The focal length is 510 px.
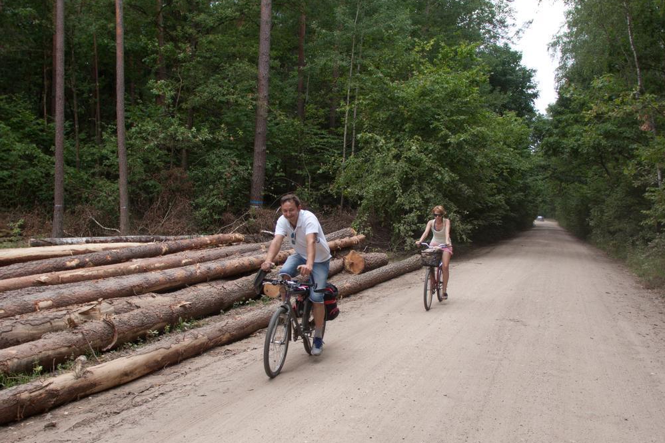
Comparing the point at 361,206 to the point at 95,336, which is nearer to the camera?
the point at 95,336

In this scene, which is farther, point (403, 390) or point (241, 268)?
point (241, 268)

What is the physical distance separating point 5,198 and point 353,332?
59.5 ft

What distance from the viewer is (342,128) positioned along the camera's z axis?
22435 millimetres

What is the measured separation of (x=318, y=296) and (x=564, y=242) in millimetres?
29986

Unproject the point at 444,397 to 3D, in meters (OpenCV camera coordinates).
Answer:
(1.09, 1.71, 4.85)

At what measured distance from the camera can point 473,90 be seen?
1851 cm

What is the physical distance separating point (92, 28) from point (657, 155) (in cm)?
2017

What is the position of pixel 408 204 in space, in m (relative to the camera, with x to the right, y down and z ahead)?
(2.44, -0.55, 16.43)

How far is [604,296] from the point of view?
11.3 m

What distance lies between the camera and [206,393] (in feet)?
16.6

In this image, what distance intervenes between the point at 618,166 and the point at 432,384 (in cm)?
2394

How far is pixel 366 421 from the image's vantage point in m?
4.29

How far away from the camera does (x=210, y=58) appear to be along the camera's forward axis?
66.8ft

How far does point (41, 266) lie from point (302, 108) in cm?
1628

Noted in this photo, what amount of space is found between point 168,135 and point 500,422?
1739 centimetres

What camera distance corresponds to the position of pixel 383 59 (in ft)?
68.8

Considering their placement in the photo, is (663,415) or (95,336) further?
(95,336)

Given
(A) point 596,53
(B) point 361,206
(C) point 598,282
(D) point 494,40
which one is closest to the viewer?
(C) point 598,282

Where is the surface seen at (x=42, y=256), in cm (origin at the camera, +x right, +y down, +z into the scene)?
(-578, 71, 1024)

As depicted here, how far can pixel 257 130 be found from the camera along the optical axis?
1904cm

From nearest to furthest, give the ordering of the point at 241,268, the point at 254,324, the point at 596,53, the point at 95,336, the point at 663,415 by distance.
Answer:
the point at 663,415 < the point at 95,336 < the point at 254,324 < the point at 241,268 < the point at 596,53

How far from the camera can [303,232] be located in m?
5.95
